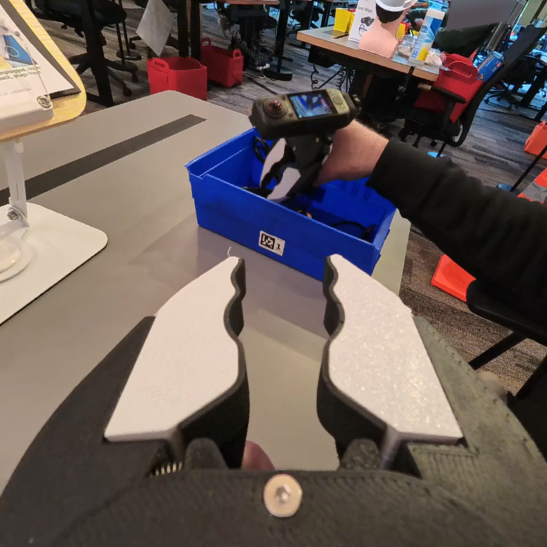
Operator: Check whether the distance from the camera to the grey table at (141, 203) exceeds 79 centimetres.
Robot: No.
Operator: Check whether the distance from the camera to the bin at (299, 231) exceeds 20 centimetres.
Robot: Yes.
Operator: Check whether the distance from the camera to point (262, 65) exceeds 230 centimetres.
Robot: Yes.
Operator: Check whether the distance from the camera to point (479, 111) exceeds 800 centimetres.
Robot: No.
Operator: Check whether the distance from the camera to point (422, 115) exceeds 300 centimetres.
Robot: No.
